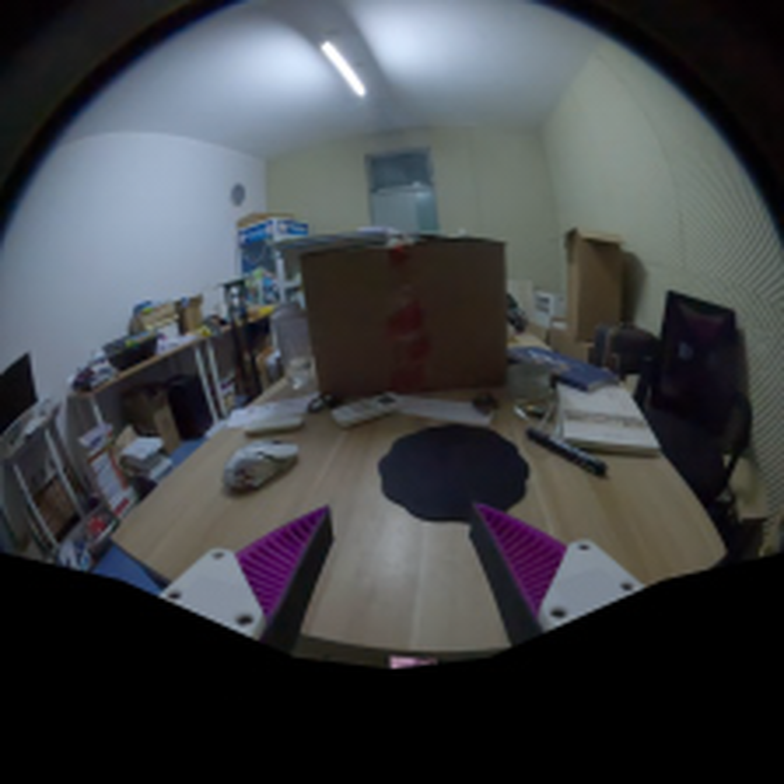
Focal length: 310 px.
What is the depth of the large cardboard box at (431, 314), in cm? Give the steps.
Physical size ≈ 40.4 cm
Edge pixels: (309, 323), (505, 310)
Apparent size = √((505 - 309)² + (323 - 310)²) = 196 px
Depth = focal length · physical size / apparent size = 310 · 40.4 / 196 = 63.9 cm
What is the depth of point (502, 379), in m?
0.649
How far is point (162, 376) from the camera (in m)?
2.098
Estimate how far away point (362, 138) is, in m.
3.119
